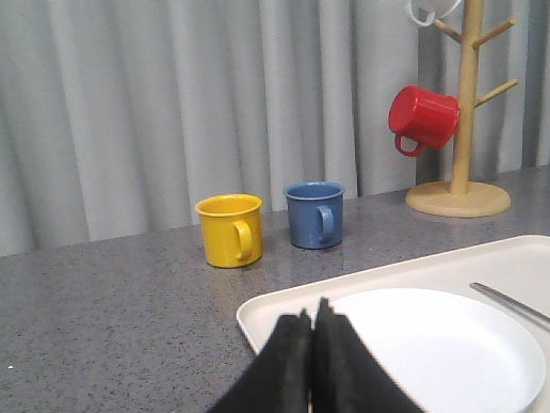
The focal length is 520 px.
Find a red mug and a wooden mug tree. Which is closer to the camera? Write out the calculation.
Red mug: at (422, 116), depth ≈ 68.9 cm
Wooden mug tree: at (457, 197), depth ≈ 77.9 cm
Compare the depths: 68.9 < 77.9
Closer: red mug
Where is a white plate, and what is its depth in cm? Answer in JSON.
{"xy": [469, 365], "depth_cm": 40.0}
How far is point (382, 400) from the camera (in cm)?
8.1
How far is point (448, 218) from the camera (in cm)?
73.2
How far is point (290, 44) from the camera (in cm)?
72.7
